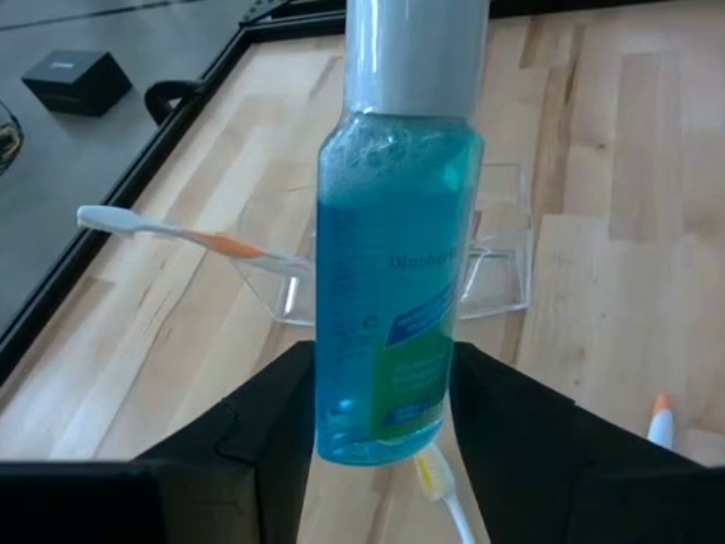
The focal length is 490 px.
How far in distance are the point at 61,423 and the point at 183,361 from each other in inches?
4.19

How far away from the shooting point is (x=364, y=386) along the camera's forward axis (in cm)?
9.1

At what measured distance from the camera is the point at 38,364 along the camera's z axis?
1.329 ft

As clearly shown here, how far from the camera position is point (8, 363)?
0.406 m

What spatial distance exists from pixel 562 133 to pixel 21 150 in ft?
9.891

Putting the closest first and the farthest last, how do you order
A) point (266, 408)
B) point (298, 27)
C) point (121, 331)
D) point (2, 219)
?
point (266, 408) → point (121, 331) → point (298, 27) → point (2, 219)

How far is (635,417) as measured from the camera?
0.271 meters

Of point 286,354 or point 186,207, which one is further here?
point 186,207

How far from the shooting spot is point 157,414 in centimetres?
34.6

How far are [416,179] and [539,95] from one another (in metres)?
0.424

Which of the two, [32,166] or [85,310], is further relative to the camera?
[32,166]

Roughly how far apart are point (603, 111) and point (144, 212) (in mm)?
440

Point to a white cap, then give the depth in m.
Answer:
(416, 58), 0.074 m

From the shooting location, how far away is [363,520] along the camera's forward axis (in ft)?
0.895

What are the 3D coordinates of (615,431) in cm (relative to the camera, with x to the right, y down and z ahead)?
(3.5, 2.2, 6.9)

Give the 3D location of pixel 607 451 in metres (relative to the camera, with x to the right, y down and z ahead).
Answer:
(0.031, 0.022, 0.062)

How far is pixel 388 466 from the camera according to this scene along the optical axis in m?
0.287

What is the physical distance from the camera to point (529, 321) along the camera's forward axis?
321 mm
